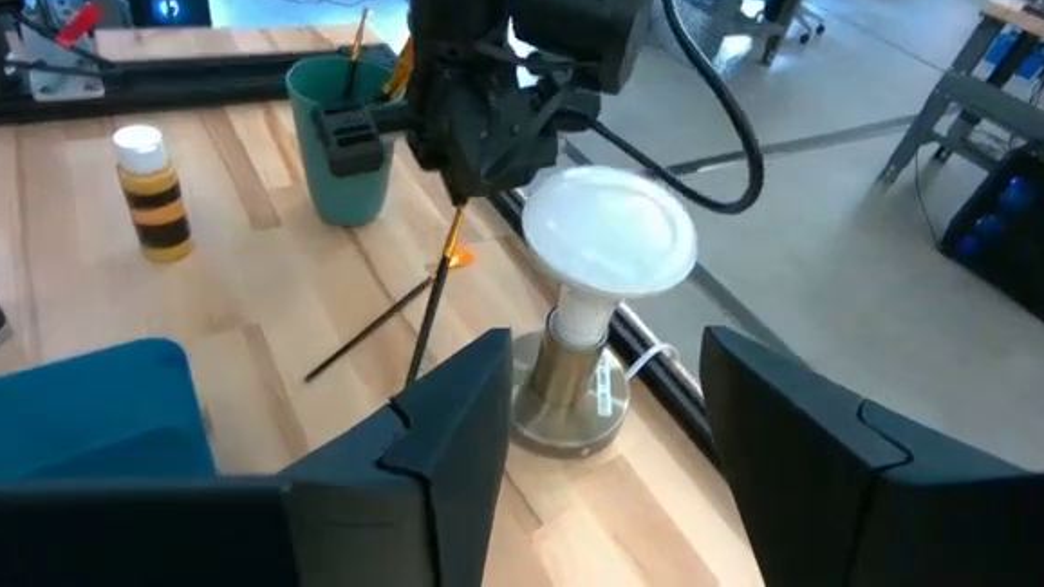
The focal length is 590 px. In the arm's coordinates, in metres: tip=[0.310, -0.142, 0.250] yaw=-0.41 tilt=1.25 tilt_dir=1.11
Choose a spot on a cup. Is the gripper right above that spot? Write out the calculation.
Cup: at (353, 197)
Spot straight below the gripper: below the picture
Offset right in the picture ≈ -0.151 m
Offset up in the picture ≈ 0.333 m
Picture right, in the arm's axes = (cos(yaw), sin(yaw)) = (cos(-0.41), sin(-0.41)) = (0.917, -0.399)
Picture up, in the arm's axes = (-sin(yaw), cos(yaw)) = (0.399, 0.917)
Move = offset right × picture right + offset up × picture up = -0.151 × (0.917, -0.399) + 0.333 × (0.399, 0.917) = (-0.006, 0.366) m
Target = tip + move = (0.310, -0.142) + (-0.006, 0.366) = (0.304, 0.224) m
Distance to move = √((-0.006)² + 0.366²) = 0.366 m
Lined up (within 0.02 m)? 0.366 ≥ 0.02, so no
